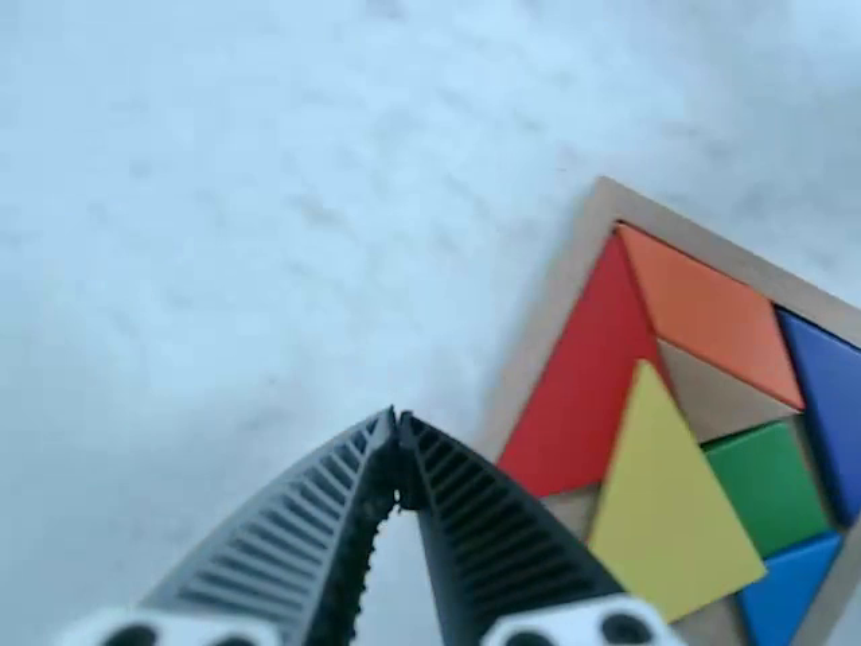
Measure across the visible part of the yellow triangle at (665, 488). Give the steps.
Actual size ≈ 3.8 cm
Opposite edges: (593, 528), (707, 465)
Apparent size = √((707 − 593)² + (528 − 465)²) = 130 px
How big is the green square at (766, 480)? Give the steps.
Actual size ≈ 3.6 cm
Opposite edges: (745, 433), (794, 542)
Apparent size = √((794 − 745)² + (542 − 433)²) = 120 px
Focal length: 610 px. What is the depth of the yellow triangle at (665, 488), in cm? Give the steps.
Depth = focal length × actual size ÷ apparent size = 610 × 3.8 ÷ 130 = 17.8 cm
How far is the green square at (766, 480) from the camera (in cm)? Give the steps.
Depth = focal length × actual size ÷ apparent size = 610 × 3.6 ÷ 120 = 18.3 cm
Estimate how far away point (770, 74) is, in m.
0.18
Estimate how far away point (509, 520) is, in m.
0.10
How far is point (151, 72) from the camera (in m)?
0.19
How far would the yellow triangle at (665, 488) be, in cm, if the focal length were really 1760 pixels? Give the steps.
Depth = focal length × actual size ÷ apparent size = 1760 × 3.8 ÷ 130 = 51.4 cm
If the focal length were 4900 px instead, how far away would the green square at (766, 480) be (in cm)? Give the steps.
Depth = focal length × actual size ÷ apparent size = 4900 × 3.6 ÷ 120 = 147.0 cm
